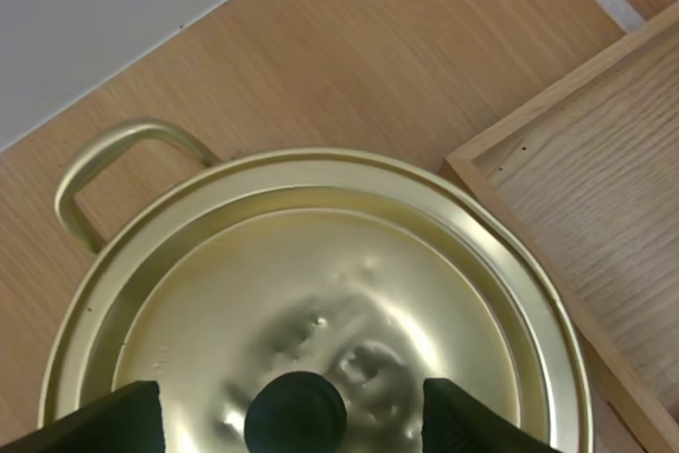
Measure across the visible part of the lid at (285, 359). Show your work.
Physical size ~ 16.6 cm
Edge pixels: (52, 359), (580, 359)
Apparent size = 580 - 52 = 528 px
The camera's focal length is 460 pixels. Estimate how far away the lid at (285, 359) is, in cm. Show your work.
Depth = focal length * physical size / apparent size = 460 * 16.6 / 528 = 14.5 cm
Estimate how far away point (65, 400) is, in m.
0.147
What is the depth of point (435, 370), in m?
0.142
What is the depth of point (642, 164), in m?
0.214
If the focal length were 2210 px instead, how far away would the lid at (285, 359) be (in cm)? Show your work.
Depth = focal length * physical size / apparent size = 2210 * 16.6 / 528 = 69.5 cm
